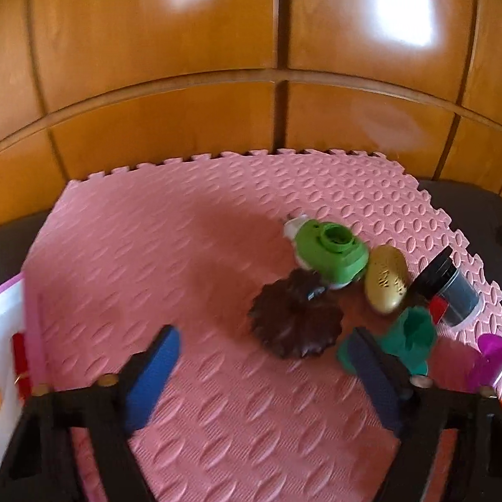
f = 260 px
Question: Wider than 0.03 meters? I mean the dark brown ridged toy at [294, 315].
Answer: Yes

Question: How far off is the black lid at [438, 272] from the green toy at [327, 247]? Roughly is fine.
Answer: Roughly 0.10 meters in a straight line.

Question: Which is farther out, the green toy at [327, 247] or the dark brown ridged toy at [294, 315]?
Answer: It would be the green toy.

